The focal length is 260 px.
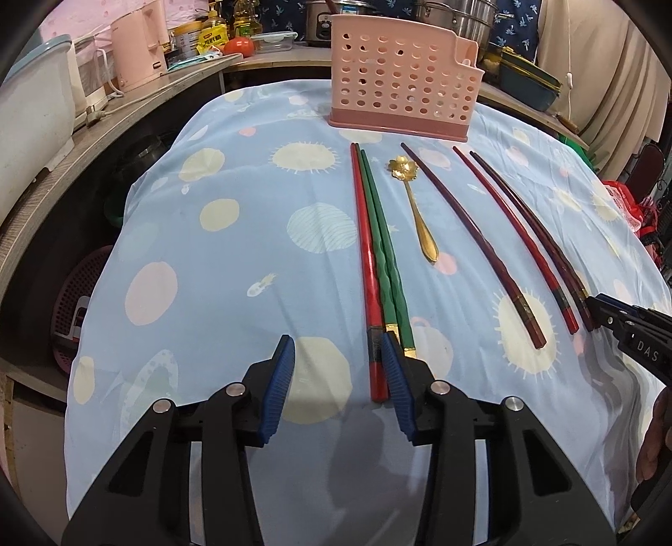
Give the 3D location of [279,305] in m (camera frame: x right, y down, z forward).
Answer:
(-0.032, 0.018, 0.141)

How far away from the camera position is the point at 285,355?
0.105m

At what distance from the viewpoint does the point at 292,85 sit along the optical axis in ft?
1.074

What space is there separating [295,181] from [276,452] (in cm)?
19.3

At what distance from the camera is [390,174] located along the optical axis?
0.219m

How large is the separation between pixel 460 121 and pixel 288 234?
266mm

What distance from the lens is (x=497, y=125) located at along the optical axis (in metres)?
0.304

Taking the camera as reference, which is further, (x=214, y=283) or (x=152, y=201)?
(x=152, y=201)

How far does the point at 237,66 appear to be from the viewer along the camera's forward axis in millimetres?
458

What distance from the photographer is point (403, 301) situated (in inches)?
5.67

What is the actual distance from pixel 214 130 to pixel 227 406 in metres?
0.312

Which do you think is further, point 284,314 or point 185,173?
point 185,173

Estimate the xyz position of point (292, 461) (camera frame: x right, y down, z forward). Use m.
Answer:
(-0.020, 0.087, 0.095)

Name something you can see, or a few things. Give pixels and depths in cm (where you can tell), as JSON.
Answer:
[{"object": "pink kettle", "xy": [138, 55]}, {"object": "blue spotted cloth", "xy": [210, 261], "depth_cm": 15.5}, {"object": "gold spoon", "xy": [416, 210], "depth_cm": 19.2}, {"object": "pink perforated holder", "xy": [403, 97], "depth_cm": 24.0}, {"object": "red chopstick", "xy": [365, 252], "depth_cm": 16.3}]

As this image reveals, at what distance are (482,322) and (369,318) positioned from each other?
7.1 centimetres

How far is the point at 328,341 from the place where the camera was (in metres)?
0.131

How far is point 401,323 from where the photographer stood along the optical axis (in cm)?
13.6

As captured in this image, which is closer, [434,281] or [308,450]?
[308,450]
